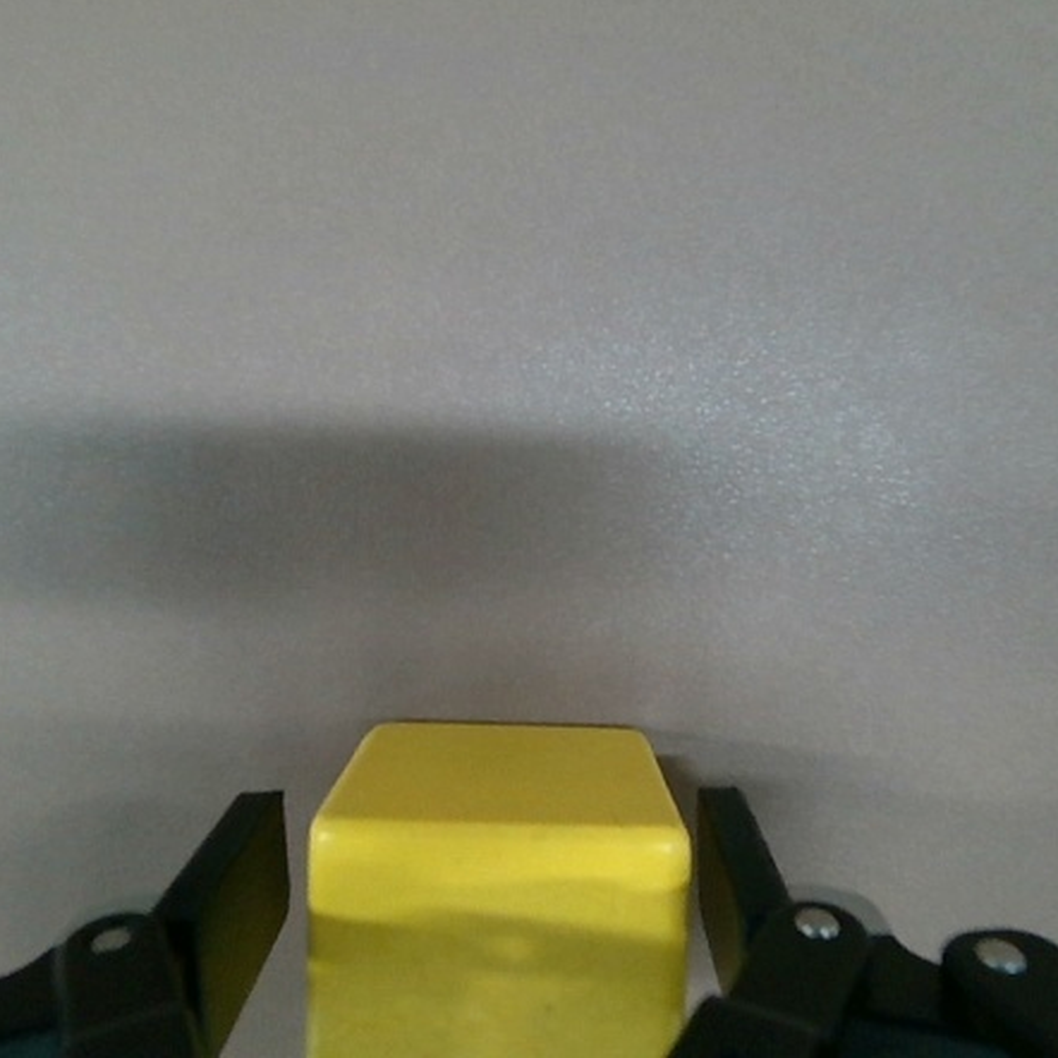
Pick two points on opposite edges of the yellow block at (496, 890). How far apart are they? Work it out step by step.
True size ~ 4.8 cm
Edges: (309, 890), (685, 890)
Size in the image = 685 - 309 = 376 px
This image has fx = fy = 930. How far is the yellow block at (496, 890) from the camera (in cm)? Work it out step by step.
Depth = focal length * true size / size in the image = 930 * 4.8 / 376 = 11.9 cm
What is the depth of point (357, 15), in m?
0.159
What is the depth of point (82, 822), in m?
0.158
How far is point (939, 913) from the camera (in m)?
0.160
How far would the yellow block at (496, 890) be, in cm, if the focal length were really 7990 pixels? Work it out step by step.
Depth = focal length * true size / size in the image = 7990 * 4.8 / 376 = 102.0 cm
